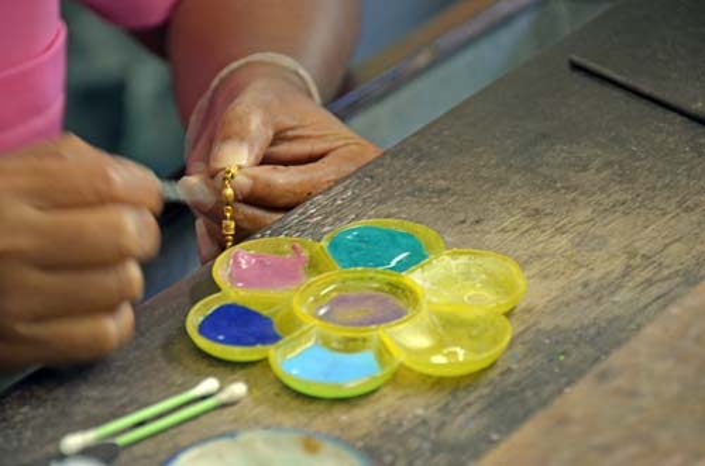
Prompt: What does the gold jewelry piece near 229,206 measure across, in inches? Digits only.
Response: 0.2

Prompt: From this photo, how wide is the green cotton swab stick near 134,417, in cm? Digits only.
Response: 0.4

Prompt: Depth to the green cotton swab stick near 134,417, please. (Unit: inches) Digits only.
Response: 29.4

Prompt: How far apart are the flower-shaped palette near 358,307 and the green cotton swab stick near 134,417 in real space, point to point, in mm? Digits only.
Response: 114

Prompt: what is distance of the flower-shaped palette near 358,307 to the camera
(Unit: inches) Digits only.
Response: 31.6

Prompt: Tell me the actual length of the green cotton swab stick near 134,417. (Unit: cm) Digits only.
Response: 6.9

